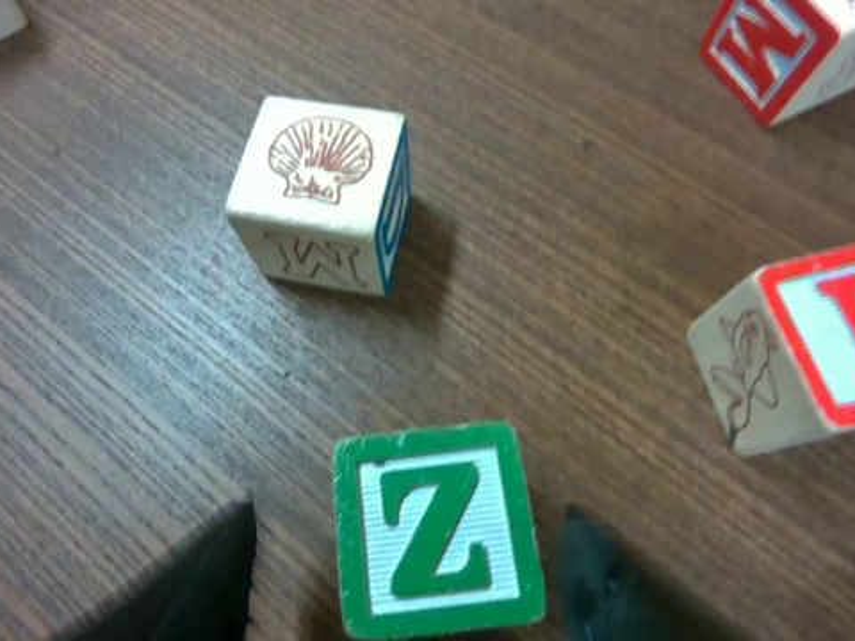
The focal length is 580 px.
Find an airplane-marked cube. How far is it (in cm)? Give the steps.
Position in the image: (439, 558)
Opposite edges: (338, 541), (532, 521)
Apparent size = √((532 - 338)² + (541 - 521)²) = 195 px
Physical size ≈ 3.0 cm
Distance from the camera = focal length · physical size / apparent size = 580 · 3.0 / 195 = 8.9 cm
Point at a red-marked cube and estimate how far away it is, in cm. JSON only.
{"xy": [791, 50], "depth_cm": 13.4}
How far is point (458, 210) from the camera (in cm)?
14.4
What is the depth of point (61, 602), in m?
0.12
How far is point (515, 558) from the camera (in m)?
0.09
